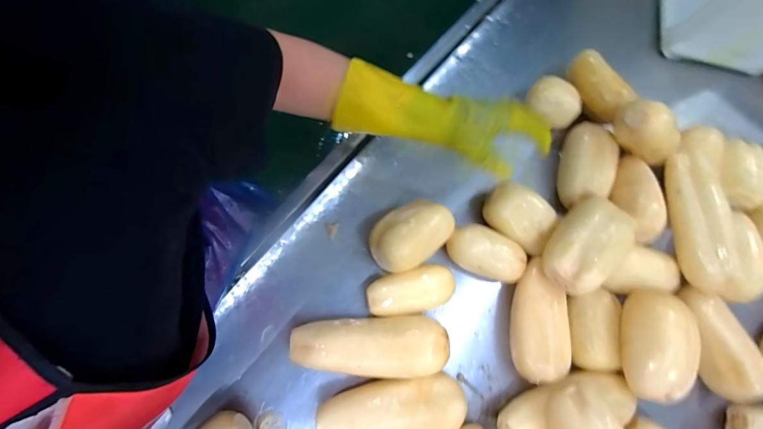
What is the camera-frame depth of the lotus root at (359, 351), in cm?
46.9
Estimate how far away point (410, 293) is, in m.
0.479
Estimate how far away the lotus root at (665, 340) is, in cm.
45.6
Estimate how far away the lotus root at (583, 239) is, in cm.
49.0
